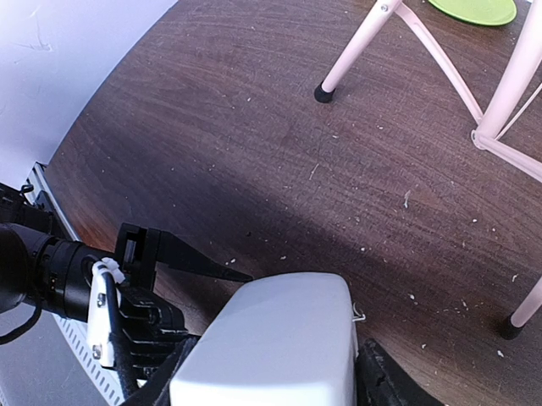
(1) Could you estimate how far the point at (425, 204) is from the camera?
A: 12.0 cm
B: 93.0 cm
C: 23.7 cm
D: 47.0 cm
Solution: C
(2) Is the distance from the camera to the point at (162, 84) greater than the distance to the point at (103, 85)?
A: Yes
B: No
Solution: B
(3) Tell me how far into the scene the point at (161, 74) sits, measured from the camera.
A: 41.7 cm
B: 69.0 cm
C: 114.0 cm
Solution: A
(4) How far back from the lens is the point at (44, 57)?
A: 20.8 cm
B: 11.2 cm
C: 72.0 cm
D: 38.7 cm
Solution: D
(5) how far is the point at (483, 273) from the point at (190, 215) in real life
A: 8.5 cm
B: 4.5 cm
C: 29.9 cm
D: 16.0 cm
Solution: C
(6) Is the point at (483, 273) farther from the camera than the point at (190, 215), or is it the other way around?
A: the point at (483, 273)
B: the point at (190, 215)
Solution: B
